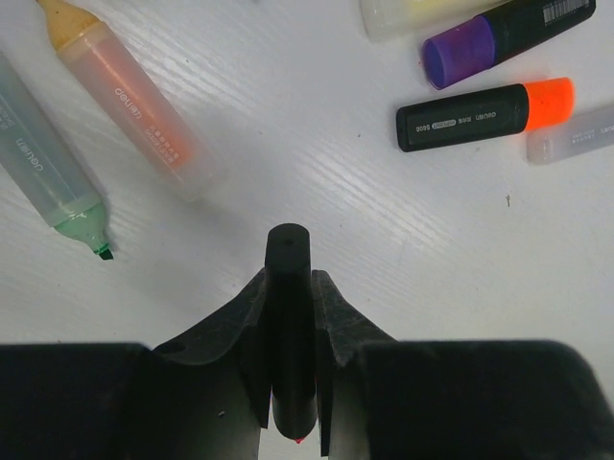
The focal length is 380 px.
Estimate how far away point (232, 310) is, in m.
0.099
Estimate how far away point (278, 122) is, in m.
0.183
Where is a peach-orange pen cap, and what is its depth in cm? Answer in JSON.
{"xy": [553, 96], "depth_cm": 20.5}
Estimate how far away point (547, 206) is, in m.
0.244
